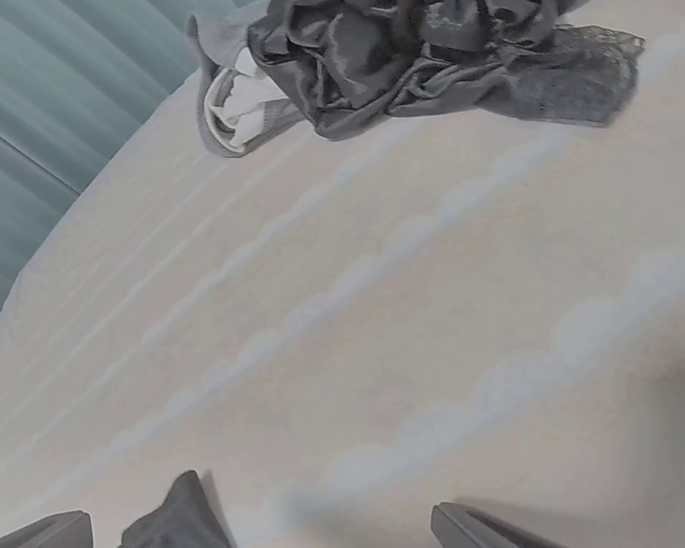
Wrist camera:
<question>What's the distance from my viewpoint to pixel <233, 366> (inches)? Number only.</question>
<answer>7.0</answer>
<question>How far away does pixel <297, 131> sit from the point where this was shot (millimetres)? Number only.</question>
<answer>294</answer>
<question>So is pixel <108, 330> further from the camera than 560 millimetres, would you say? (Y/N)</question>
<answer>N</answer>
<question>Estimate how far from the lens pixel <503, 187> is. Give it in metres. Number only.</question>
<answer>0.155</answer>
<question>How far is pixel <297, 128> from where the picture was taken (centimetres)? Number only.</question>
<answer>29.9</answer>
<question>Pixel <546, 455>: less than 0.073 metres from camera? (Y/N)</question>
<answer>N</answer>
